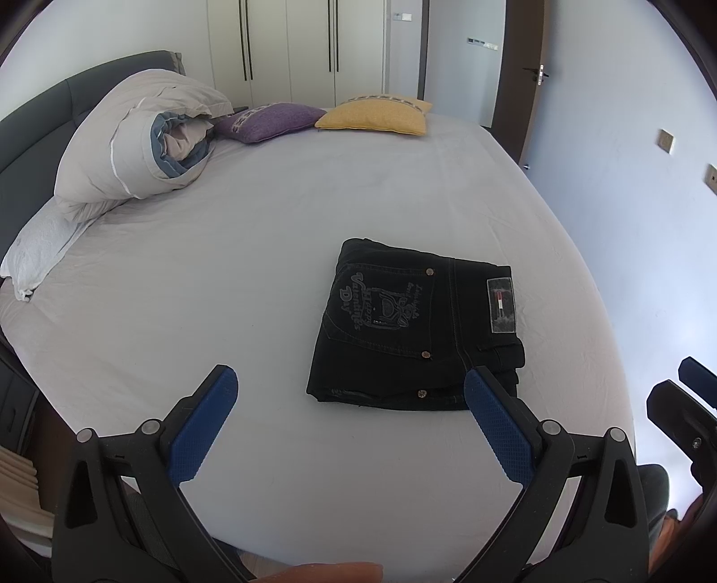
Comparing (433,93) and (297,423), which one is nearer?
(297,423)

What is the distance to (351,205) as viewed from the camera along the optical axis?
1.843ft

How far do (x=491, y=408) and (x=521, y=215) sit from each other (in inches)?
23.55

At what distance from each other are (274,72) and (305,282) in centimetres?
225.8

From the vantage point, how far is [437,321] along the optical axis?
0.34m

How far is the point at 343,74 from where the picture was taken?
1.66m

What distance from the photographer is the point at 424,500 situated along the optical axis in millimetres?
217

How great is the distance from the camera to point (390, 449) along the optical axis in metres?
0.26

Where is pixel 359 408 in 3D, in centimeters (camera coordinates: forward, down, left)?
(28.9, 12.5, -0.4)

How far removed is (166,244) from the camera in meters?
0.50

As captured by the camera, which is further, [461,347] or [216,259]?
[216,259]

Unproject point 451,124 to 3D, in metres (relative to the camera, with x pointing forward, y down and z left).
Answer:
(1.060, -0.782, -0.445)

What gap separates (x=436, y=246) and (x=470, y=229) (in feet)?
0.32

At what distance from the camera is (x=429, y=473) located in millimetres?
237

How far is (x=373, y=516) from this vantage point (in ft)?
0.69

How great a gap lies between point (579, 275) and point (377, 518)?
52.7 centimetres

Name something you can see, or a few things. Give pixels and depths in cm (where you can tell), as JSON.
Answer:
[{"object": "white pillow", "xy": [41, 251]}, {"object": "rolled grey duvet", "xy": [135, 144]}, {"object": "purple cushion", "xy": [269, 121], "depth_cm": 86.9}, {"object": "white bed sheet", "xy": [224, 292], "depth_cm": 40.8}, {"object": "yellow cushion", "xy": [377, 117], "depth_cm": 86.5}]

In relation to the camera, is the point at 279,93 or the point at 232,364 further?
the point at 279,93
